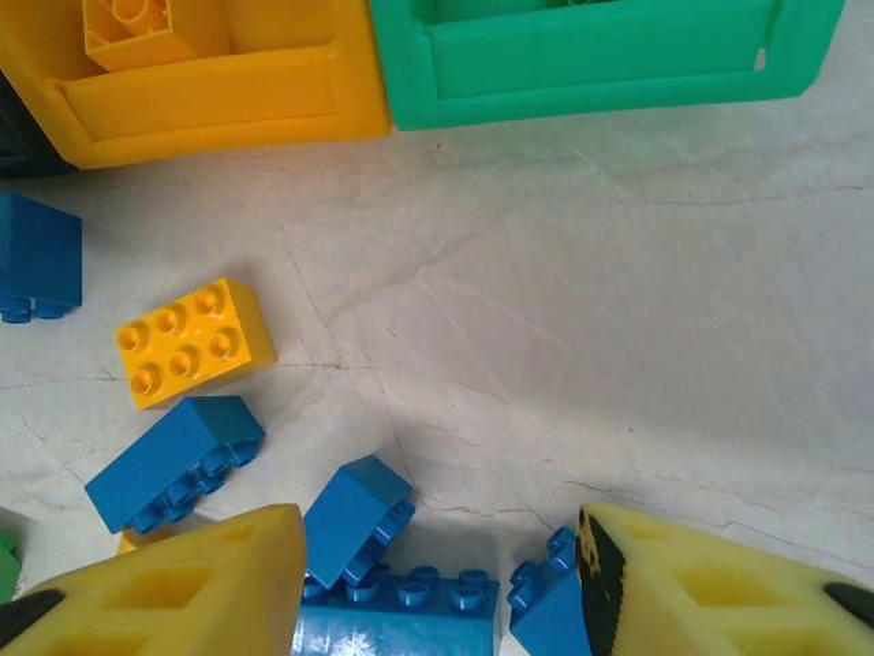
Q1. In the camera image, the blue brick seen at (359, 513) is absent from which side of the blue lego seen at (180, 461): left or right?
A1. left

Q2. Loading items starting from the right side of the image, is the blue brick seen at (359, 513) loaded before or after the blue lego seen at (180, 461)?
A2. before

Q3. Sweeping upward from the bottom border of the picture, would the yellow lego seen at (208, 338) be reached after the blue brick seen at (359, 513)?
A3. yes

